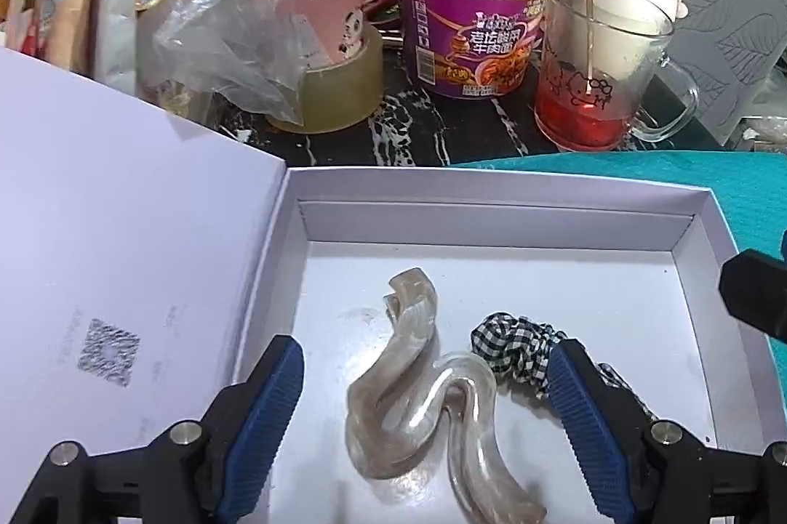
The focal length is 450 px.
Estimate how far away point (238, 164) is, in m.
0.182
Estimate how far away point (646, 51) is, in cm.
22.8
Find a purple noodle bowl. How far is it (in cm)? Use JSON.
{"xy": [476, 24], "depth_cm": 28.2}
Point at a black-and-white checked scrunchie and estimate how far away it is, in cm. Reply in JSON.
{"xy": [513, 344], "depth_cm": 17.9}
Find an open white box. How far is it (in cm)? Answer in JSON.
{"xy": [496, 187], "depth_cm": 20.7}
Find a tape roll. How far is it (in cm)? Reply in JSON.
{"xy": [344, 91], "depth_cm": 30.2}
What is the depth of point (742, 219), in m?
0.251
